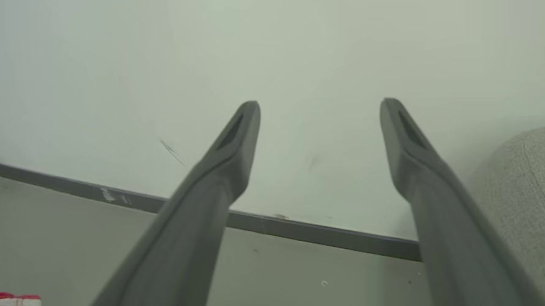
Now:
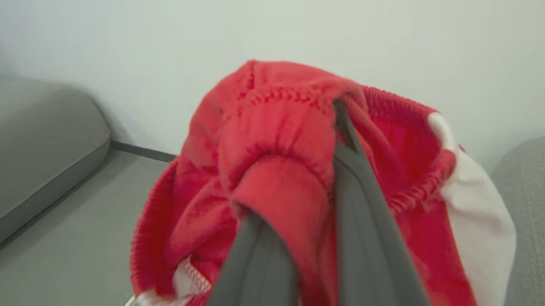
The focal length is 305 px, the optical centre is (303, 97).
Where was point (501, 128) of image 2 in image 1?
[474, 115]
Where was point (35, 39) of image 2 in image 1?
out of view
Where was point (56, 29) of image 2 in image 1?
out of view
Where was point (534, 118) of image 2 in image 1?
[523, 98]
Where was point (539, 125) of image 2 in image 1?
[527, 109]
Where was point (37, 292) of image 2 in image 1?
out of view
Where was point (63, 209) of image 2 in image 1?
out of view
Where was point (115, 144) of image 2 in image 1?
out of view
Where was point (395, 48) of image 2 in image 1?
out of view
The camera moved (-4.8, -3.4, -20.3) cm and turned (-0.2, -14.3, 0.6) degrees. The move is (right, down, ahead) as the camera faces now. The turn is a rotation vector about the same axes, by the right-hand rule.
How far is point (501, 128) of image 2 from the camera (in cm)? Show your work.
Match in image 1: (474, 115)
Lens distortion: small
Corrected for the turn = (474, 115) rotated by (0.2, 14.3, -0.6) degrees = (593, 115)
Disparity in x = 593 − 501 = 92 px
Pixels from centre = 593 − 303 = 290 px
Depth = (focal length × move right − pixels from centre × move ahead) / disparity = (305 × (-4.8) − 290 × (-20.3)) / 92 = (-1464 − (-5887)) / 92 = 4423 / 92 = 48.1 cm
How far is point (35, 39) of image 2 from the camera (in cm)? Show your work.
Match in image 1: out of view, so can't triangulate
Depth by eye ≈ 100.2 cm
